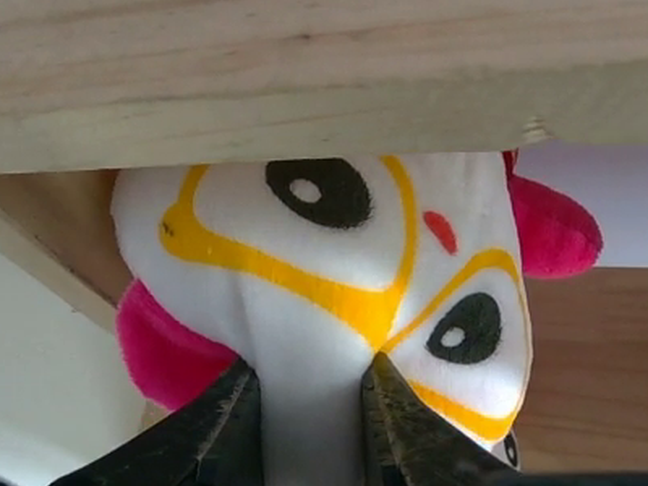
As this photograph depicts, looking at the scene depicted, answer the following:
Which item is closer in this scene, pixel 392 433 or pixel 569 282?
pixel 392 433

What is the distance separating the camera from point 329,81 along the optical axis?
81mm

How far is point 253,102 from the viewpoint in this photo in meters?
0.085

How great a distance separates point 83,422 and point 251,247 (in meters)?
0.378

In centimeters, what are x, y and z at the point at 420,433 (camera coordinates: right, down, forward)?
(1.4, 2.8, 8.9)

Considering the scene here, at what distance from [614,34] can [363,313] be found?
0.075 metres

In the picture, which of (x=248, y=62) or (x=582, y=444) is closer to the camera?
(x=248, y=62)

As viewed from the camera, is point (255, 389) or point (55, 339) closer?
point (255, 389)

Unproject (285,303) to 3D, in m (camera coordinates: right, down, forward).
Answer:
(-0.008, 0.012, 0.127)

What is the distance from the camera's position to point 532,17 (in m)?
0.076

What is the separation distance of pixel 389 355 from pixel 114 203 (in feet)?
0.231

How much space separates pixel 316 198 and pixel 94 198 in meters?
0.055

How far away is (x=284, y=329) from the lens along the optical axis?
126 millimetres

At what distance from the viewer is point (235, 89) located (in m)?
0.086

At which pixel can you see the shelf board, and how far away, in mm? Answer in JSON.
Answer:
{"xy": [303, 25], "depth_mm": 88}

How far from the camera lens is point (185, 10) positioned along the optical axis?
98 mm

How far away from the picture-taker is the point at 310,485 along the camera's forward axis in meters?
0.130

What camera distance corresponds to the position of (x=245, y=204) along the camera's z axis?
0.130m
